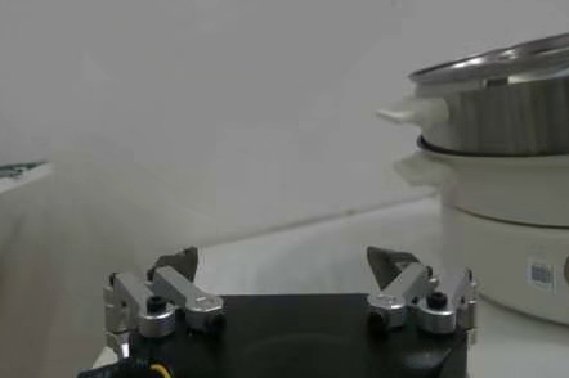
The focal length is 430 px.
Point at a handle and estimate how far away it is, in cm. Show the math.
Location: (421, 111)
Edge pixels: (379, 110), (448, 114)
Size in the image = √((448 - 379)² + (114 - 110)²) = 69 px
Actual size ≈ 6.7 cm
Depth = focal length · actual size / size in the image = 430 · 6.7 / 69 = 41.8 cm
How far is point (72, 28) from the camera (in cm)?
71.3
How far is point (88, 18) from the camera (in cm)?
70.9
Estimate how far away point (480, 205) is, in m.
0.364
